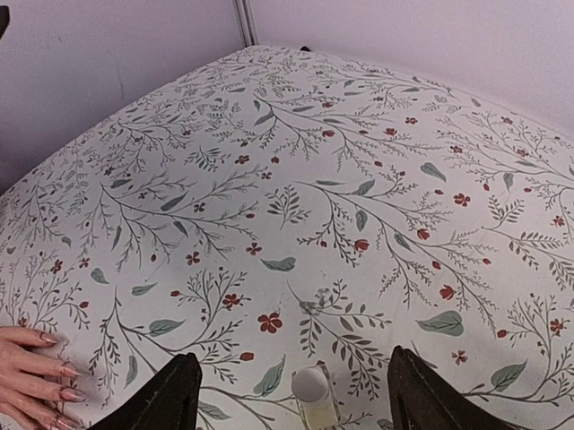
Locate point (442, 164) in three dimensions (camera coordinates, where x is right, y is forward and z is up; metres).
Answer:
(0.160, 0.287, 0.051)

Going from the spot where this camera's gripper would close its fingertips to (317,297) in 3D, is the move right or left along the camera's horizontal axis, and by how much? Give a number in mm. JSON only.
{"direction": "right", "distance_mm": 19}

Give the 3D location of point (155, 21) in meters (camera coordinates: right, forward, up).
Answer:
(-0.300, 0.555, 0.434)

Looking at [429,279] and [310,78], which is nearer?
[429,279]

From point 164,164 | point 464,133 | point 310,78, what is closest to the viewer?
point 464,133

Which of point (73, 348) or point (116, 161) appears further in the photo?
point (116, 161)

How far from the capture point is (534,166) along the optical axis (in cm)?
26.5

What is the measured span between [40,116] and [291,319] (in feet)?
2.14

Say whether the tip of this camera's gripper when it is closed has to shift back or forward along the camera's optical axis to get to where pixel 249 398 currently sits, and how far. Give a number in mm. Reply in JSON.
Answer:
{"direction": "forward", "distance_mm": 75}

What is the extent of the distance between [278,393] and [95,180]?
1.226ft

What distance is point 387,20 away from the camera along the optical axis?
0.44m

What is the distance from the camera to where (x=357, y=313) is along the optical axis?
0.653ft

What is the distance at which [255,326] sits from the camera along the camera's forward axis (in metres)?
0.20

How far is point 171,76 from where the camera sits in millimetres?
656

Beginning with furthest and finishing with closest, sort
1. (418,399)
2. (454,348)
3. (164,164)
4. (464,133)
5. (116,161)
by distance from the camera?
1. (116,161)
2. (164,164)
3. (464,133)
4. (454,348)
5. (418,399)

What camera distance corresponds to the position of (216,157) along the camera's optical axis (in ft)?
1.16

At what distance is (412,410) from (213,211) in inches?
9.79

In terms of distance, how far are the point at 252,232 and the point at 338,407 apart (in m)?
0.16

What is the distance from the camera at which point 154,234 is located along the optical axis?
11.08 inches

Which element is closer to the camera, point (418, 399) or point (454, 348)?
point (418, 399)

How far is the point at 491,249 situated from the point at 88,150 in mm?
586

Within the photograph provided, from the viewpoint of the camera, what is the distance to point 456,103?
0.37 m

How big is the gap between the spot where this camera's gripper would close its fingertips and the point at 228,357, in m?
0.12

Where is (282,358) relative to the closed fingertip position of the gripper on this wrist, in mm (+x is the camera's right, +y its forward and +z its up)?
(-5, 92, -43)

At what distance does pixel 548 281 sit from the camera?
17.9cm

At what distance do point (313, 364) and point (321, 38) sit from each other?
2.005ft

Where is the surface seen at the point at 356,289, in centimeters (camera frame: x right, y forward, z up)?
(4.9, 21.2, -5.5)
